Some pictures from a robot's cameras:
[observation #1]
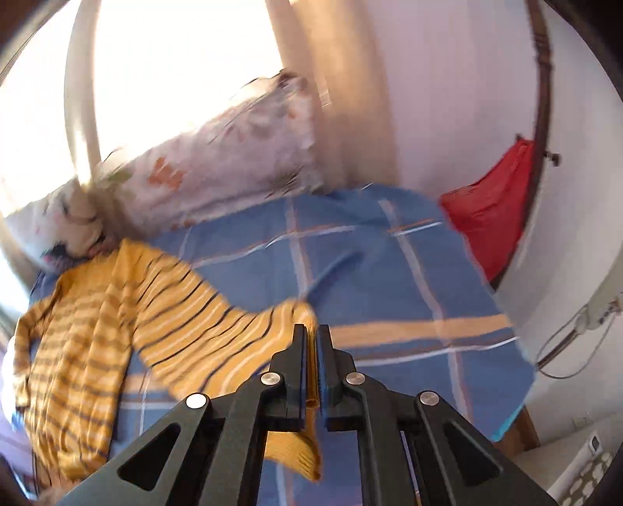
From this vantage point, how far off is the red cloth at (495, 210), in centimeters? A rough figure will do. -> 42
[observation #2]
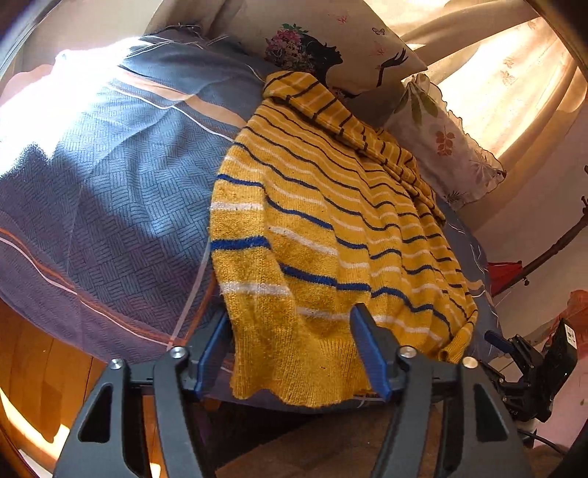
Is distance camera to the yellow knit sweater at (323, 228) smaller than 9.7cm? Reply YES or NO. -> NO
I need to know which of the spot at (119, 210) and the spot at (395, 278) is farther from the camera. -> spot at (395, 278)
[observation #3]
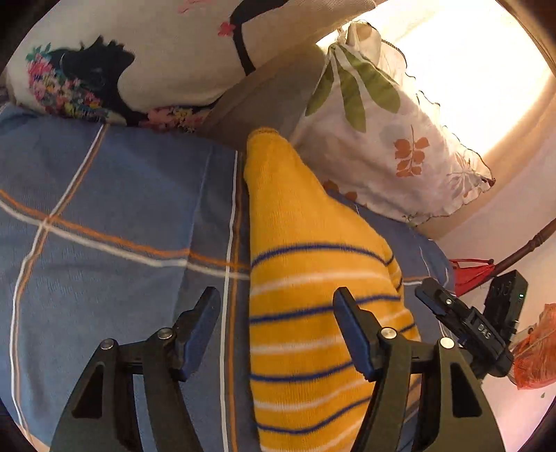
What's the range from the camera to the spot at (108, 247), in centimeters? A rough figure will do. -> 13
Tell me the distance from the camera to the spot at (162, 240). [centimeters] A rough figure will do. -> 16
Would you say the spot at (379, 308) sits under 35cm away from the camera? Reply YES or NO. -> YES
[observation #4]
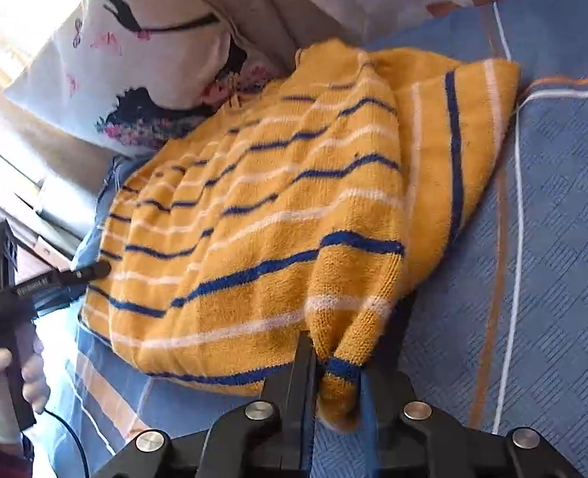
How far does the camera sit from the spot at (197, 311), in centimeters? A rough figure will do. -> 15
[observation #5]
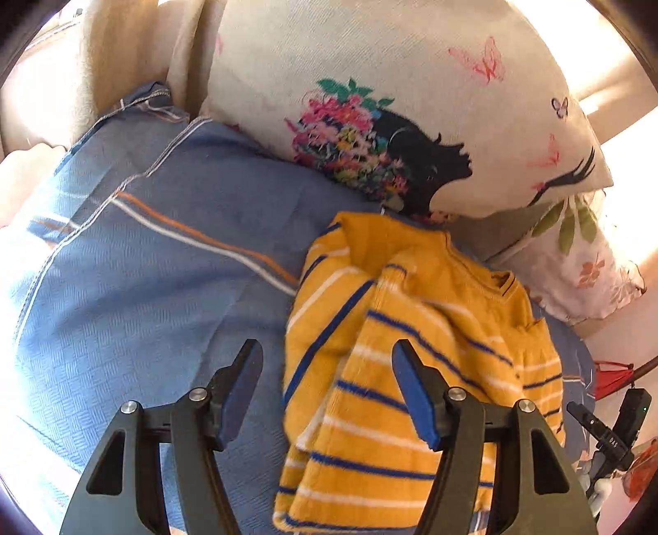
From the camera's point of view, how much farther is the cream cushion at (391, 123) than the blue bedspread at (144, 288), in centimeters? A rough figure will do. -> 2
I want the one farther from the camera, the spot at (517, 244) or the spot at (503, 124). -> spot at (517, 244)
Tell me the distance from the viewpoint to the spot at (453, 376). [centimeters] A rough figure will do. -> 16
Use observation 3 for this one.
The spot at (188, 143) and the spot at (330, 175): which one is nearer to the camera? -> spot at (188, 143)
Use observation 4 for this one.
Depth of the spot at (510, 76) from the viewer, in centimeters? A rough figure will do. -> 14
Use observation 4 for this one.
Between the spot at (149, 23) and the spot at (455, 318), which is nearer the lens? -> spot at (455, 318)
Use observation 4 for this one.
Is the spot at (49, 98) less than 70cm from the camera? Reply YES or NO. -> YES
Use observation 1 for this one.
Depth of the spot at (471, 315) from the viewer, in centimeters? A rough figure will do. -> 23
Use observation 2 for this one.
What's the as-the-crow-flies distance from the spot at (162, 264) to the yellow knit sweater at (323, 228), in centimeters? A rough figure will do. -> 10
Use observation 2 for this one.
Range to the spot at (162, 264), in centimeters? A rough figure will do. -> 10
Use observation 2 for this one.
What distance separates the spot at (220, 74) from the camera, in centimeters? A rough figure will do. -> 24
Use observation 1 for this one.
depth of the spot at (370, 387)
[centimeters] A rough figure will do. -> 7
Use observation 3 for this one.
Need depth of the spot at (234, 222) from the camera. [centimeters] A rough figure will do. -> 20
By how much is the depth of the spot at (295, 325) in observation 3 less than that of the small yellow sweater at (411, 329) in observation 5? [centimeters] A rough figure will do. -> 2
